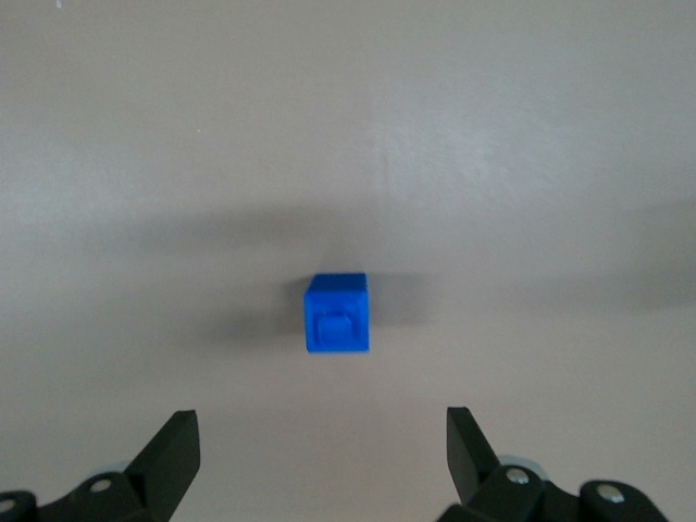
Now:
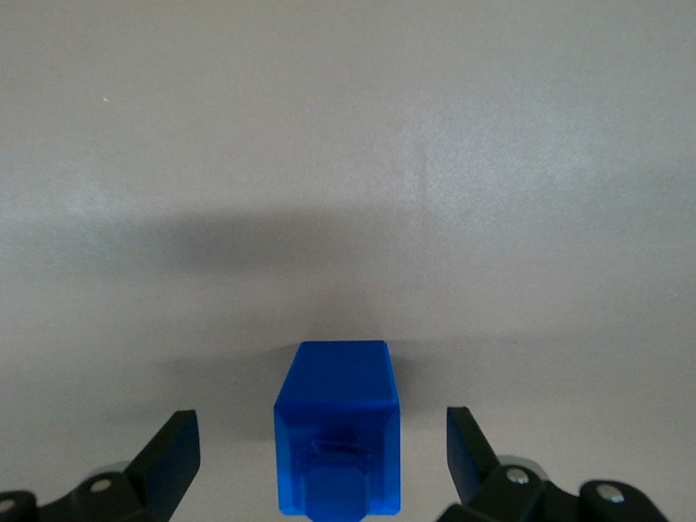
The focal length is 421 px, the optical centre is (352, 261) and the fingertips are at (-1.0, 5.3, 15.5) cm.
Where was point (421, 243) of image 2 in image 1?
[385, 214]
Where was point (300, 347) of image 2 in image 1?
[314, 277]
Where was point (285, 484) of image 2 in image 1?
[310, 332]
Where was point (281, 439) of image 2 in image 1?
[306, 312]
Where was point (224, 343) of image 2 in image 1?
[266, 275]
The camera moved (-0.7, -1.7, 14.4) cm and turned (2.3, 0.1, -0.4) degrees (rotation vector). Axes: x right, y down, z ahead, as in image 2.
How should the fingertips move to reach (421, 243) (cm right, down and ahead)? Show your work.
Same point in image 1: (385, 214)
Lens distortion: small
Corrected for the turn = (385, 214) rotated by (-2.3, -0.1, 0.4) degrees = (384, 231)
Shift in x = 384 - 421 = -37 px
Pixels from centre = 384 - 352 = 32 px
Depth = (focal length · move right - pixels from centre · move ahead) / shift = (421 · (-0.7) - 32 · 14.4) / (-37) = (-294.7 - 460.8) / (-37) = -755.5 / (-37) = 20.4 cm
Right of the camera = (x - centre x) · depth / focal length = (421 - 352) · 20.4 / 421 = 3.3 cm
Down from the camera = (y - centre y) · depth / focal length = (243 - 261) · 20.4 / 421 = -0.9 cm
From the fingertips = (right, down, depth) - fingertips = (3.3, -0.9, 20.4) - (-1.0, 5.3, 15.5) = (4.3, -6.2, 4.9) cm
Between the fingers? no
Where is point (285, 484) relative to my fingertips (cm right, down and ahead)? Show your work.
Same point in image 1: (310, 332)
Lens distortion: small
Corrected for the turn = (310, 332) rotated by (-2.3, -0.1, 0.4) degrees = (308, 349)
Shift in y = 349 - 484 = -135 px
Pixels from centre = 349 - 261 = 88 px
Depth = (focal length · move down - pixels from centre · move ahead) / shift = (421 · (-1.7) - 88 · 14.4) / (-135) = (-715.7 - 1267.2) / (-135) = -1982.9 / (-135) = 14.7 cm
Right of the camera = (x - centre x) · depth / focal length = (285 - 352) · 14.7 / 421 = -2.3 cm
Down from the camera = (y - centre y) · depth / focal length = (484 - 261) · 14.7 / 421 = 7.8 cm
From the fingertips = (right, down, depth) - fingertips = (-2.3, 7.8, 14.7) - (-1.0, 5.3, 15.5) = (-1.3, 2.5, -0.8) cm
Between the fingers? no
